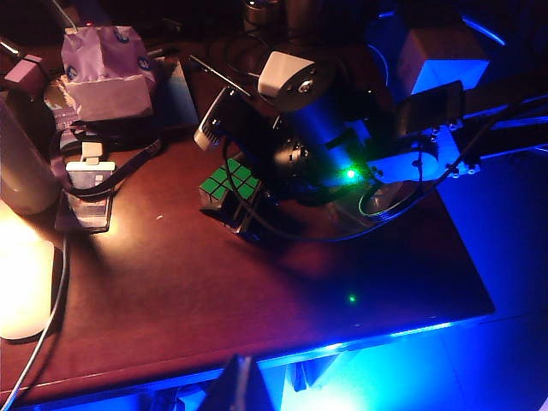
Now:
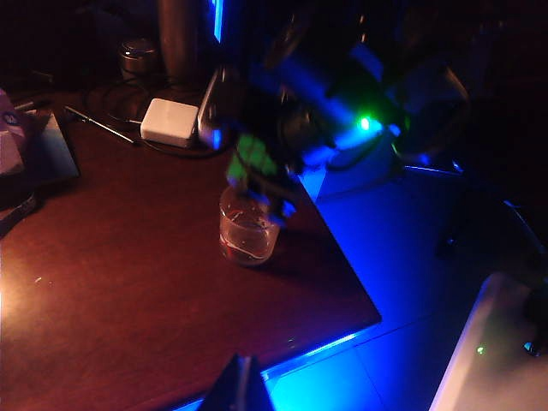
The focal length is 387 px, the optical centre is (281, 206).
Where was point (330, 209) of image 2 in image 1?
hidden
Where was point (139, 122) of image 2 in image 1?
[257, 75]
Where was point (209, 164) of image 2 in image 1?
hidden
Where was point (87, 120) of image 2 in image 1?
[209, 70]
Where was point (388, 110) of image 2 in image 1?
moved
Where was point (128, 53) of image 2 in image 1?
[252, 3]
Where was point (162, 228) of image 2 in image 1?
hidden
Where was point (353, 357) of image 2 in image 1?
[437, 342]
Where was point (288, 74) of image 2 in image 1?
moved
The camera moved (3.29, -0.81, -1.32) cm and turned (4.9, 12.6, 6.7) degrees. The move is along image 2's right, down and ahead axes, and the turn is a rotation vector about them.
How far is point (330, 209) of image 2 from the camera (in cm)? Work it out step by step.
Match in image 1: hidden, so can't triangulate
Depth by eye: about 166.6 cm
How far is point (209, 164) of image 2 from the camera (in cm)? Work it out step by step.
Match in image 1: hidden, so can't triangulate
Depth by eye: about 61.9 cm
